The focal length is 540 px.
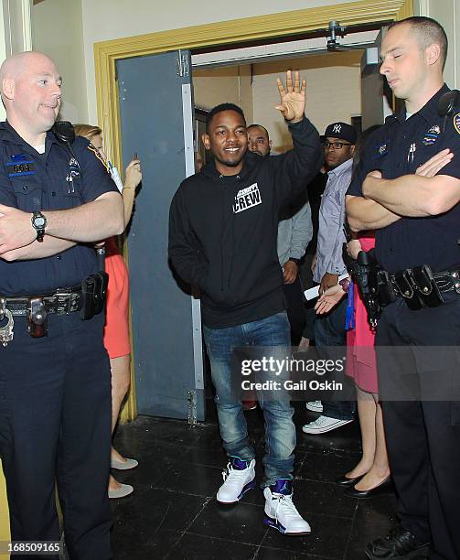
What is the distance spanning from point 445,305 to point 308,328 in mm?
2422

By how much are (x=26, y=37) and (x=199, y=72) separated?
10.1 ft

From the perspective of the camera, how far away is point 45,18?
3.10m

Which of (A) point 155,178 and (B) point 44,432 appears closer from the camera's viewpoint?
(B) point 44,432

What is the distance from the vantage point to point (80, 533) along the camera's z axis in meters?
2.01

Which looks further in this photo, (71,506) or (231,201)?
(231,201)

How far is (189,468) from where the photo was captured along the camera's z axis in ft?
9.99

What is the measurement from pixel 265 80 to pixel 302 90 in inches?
195

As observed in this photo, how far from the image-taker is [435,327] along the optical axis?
189 centimetres

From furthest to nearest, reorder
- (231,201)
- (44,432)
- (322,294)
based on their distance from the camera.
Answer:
(322,294) → (231,201) → (44,432)

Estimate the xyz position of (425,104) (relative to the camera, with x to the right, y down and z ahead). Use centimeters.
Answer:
(72, -64, 200)

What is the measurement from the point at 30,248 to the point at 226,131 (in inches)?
45.0

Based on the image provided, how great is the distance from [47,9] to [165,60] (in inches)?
28.9

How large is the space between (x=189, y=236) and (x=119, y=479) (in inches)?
54.2

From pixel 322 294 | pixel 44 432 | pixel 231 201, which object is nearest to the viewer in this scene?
pixel 44 432

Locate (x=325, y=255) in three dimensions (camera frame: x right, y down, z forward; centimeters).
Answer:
(60, -15, 341)

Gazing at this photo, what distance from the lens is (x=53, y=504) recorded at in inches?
76.4

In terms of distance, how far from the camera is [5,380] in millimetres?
1854

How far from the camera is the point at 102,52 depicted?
3.52 metres

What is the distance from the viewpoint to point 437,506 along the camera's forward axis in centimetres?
197

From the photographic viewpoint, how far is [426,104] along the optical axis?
6.55 feet

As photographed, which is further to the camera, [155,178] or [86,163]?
[155,178]

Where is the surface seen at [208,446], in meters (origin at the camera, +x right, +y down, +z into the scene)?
(-0.13, 1.01, 3.30)
